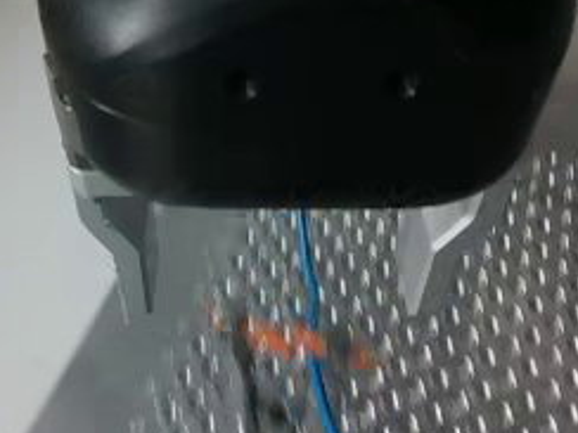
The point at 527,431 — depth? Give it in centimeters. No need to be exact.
35 cm
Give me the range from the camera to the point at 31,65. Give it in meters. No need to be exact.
0.57 m
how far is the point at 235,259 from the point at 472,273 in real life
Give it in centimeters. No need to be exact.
13 cm
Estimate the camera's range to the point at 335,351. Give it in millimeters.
375 mm
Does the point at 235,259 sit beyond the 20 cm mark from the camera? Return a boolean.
true
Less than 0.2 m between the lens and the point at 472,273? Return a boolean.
false
